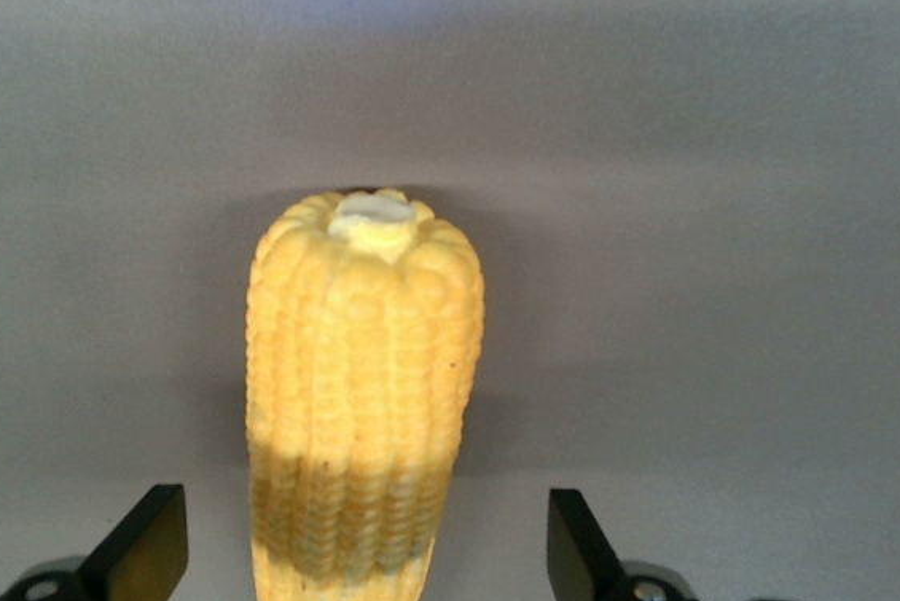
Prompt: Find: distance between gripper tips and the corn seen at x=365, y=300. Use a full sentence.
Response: Distance from the claw tips to the corn seen at x=365, y=300 is estimated at 3.0 inches.

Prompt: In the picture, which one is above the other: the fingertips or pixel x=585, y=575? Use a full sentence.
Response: The fingertips appear above pixel x=585, y=575 in the picture.

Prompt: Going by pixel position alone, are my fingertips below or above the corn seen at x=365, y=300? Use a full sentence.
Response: In the shot, the fingertips are below the corn seen at x=365, y=300.

